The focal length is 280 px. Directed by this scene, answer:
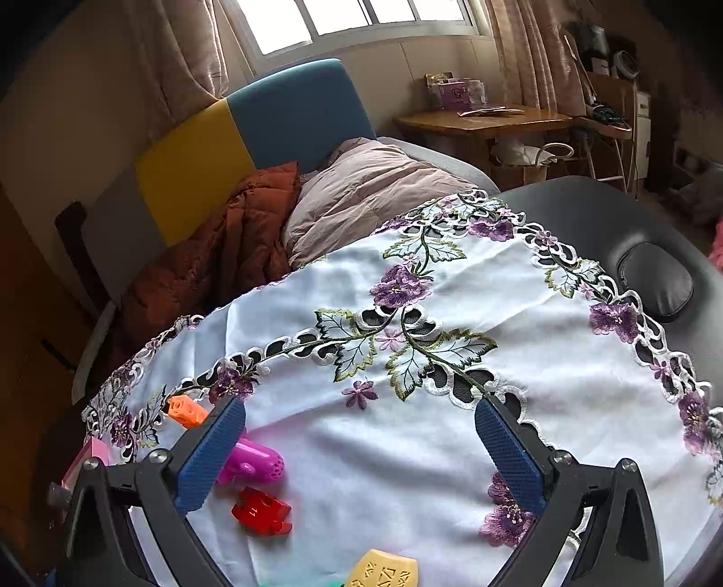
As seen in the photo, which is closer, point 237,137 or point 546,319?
point 546,319

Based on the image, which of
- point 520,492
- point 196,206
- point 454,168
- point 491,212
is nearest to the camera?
point 520,492

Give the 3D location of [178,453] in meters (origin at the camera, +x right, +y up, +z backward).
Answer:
(-0.056, -0.043, -0.065)

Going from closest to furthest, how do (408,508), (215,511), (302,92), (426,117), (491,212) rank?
(408,508) < (215,511) < (491,212) < (302,92) < (426,117)

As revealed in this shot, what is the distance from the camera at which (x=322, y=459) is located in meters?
0.195

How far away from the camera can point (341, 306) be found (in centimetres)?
30.0

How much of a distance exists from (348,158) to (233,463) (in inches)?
24.86

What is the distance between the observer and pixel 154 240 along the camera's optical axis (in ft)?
2.344

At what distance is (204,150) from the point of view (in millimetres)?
633

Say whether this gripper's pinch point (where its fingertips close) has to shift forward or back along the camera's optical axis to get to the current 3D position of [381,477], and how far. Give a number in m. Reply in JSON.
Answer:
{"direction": "forward", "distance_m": 0.045}

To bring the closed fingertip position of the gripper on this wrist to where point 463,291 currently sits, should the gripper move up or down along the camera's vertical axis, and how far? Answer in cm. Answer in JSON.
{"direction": "up", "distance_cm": 6.2}

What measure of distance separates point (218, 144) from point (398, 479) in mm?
904

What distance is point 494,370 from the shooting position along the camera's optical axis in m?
0.202

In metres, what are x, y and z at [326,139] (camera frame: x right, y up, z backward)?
(-0.101, 0.530, -0.710)

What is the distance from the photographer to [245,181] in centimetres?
59.0

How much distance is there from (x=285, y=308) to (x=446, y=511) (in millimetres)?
274

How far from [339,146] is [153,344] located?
707 mm

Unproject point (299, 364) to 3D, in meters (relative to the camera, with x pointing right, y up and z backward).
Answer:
(-0.058, -0.047, -0.265)

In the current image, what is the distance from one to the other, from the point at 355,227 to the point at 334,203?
0.087 meters

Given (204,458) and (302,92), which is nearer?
(204,458)

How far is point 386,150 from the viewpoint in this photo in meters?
0.536

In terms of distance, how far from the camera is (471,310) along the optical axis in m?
0.245

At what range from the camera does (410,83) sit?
34.34 inches

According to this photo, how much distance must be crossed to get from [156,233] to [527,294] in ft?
3.243

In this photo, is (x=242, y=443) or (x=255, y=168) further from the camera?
(x=255, y=168)

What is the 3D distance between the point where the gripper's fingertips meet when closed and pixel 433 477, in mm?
95

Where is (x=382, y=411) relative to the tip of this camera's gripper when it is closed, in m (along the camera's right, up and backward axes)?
(0.017, -0.039, -0.081)
